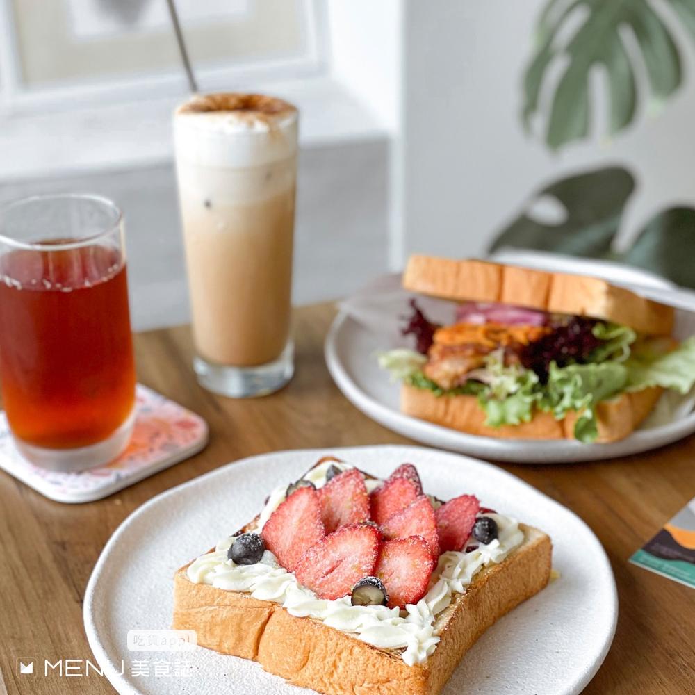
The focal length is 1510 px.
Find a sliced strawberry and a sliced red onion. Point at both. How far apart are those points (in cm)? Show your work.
Sliced strawberry: pixel (339, 561), depth ≈ 60.2 cm
Sliced red onion: pixel (499, 314), depth ≈ 79.5 cm
Offset across the image ≈ 13.2 cm
Depth offset = 79.5 − 60.2 = 19.3 cm
Distance = √(offset across the image² + depth offset²) = √(13.2² + 19.3²) = 23.4 cm
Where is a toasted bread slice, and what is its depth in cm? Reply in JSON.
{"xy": [536, 290], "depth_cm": 76.7}
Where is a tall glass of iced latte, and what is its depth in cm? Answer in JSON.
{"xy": [238, 237], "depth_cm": 75.6}
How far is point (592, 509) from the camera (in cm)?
70.0
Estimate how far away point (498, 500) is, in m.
0.69
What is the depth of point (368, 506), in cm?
63.5
